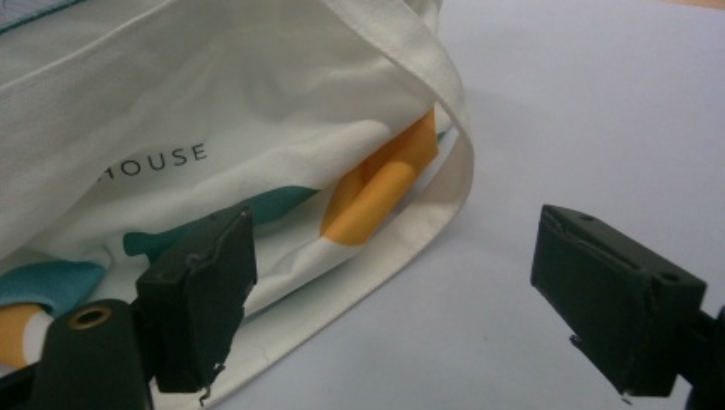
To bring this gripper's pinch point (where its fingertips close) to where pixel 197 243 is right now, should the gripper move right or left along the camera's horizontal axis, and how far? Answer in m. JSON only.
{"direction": "left", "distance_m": 0.043}

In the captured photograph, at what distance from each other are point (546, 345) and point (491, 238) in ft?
0.187

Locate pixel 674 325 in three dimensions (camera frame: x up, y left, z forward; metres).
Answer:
(-0.021, -0.054, 0.064)

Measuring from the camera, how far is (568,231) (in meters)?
0.083

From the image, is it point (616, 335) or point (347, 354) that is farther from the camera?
point (347, 354)

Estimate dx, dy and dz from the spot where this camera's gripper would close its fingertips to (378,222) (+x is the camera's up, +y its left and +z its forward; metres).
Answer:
(-0.002, 0.001, 0.064)

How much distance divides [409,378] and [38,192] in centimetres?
16.0

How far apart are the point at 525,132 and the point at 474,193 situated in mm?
61

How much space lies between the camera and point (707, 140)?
0.222 meters

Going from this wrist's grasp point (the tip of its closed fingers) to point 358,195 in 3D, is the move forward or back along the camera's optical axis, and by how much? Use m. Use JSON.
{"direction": "forward", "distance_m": 0.068}

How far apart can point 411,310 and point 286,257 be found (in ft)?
0.212

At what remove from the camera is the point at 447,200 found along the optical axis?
188 millimetres

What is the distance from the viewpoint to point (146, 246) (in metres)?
0.177

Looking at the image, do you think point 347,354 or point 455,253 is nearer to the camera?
point 347,354

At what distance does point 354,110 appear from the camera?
0.603ft

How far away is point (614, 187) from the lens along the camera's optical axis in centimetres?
20.9

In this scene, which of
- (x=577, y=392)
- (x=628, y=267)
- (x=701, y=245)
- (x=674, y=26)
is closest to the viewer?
(x=628, y=267)

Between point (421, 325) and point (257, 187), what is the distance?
10.1cm

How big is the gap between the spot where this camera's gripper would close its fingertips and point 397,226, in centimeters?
8.3

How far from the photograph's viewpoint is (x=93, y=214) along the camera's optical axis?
0.165 meters

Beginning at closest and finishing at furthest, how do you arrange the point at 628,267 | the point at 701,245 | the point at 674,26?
1. the point at 628,267
2. the point at 701,245
3. the point at 674,26

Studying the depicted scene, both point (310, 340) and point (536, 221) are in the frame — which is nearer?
point (310, 340)

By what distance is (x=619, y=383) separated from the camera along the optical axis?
6.9 cm

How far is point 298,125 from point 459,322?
12.4 centimetres

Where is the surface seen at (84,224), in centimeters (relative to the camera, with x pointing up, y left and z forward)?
(-0.9, 12.4, 16.4)

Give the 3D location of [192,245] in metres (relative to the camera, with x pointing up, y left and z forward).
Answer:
(-0.008, 0.035, 0.077)

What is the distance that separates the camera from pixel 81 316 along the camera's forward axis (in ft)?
0.205
